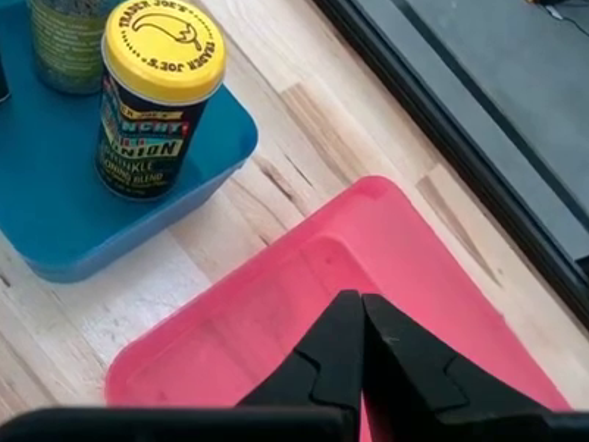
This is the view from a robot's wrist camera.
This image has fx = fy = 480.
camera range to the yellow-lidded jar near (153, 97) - 19.7 centimetres
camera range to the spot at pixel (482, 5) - 214.7 centimetres
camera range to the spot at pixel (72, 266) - 21.2 centimetres
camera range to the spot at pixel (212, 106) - 26.2 centimetres
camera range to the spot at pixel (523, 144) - 186.5 centimetres
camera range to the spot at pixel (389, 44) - 39.7 centimetres
